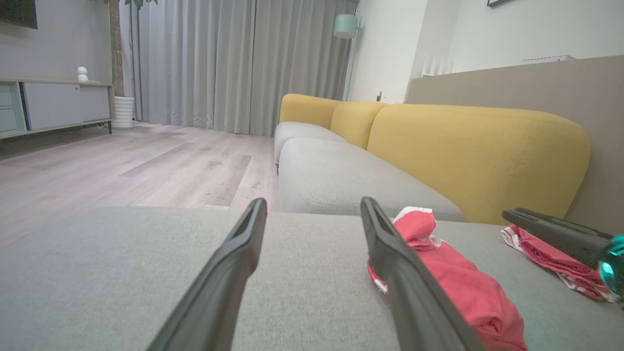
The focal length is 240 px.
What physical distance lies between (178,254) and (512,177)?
2.784 feet

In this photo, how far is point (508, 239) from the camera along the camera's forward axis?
45.4 centimetres

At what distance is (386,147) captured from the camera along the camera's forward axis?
142.4cm

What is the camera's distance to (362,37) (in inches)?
115.63

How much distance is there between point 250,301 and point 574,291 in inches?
18.42

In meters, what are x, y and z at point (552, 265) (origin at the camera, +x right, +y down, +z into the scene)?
(0.395, 0.130, 0.373)

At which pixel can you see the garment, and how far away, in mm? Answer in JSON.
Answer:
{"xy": [453, 283], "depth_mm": 240}

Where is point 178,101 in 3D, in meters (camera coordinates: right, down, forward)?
(-1.866, -1.186, 3.281)

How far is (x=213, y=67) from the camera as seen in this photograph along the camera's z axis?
321.4cm

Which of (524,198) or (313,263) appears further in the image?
(524,198)

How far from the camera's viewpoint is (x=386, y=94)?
7.042 ft

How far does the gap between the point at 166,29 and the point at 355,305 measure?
3.982 metres

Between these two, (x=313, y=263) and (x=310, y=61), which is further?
(x=310, y=61)

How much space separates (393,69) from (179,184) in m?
1.928

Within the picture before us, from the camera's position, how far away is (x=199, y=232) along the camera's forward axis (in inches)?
13.92

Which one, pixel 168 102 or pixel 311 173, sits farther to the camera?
pixel 168 102

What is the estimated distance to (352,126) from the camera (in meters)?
2.012

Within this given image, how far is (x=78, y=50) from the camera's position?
2.141 meters
